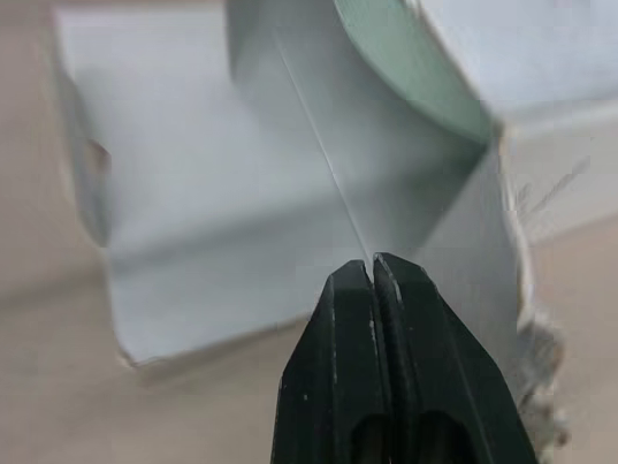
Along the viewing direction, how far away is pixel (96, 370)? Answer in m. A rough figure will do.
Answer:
0.15 m.
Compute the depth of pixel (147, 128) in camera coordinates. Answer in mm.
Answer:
196 mm.
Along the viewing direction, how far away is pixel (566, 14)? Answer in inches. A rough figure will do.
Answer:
5 in.
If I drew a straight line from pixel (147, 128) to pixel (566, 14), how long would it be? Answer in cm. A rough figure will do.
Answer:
16 cm.
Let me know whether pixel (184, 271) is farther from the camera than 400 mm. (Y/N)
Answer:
N.
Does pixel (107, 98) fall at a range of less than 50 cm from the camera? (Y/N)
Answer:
Y.
